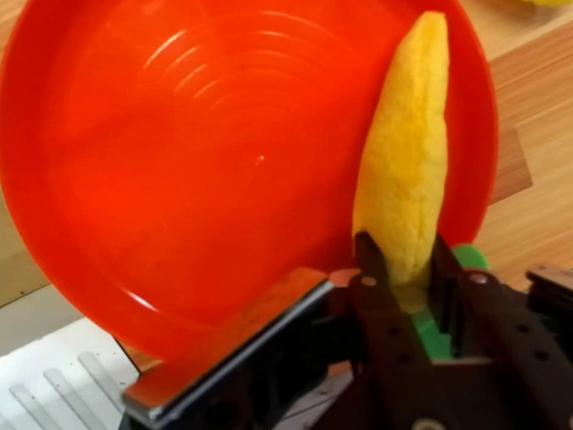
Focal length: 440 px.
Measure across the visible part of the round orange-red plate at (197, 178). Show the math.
Physical span ≈ 18.9 cm
Edges: (0, 178), (493, 178)
Span in pixels = 493 - 0 = 493 px
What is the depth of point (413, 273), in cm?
13.9
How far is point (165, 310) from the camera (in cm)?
20.6
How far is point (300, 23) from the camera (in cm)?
17.3
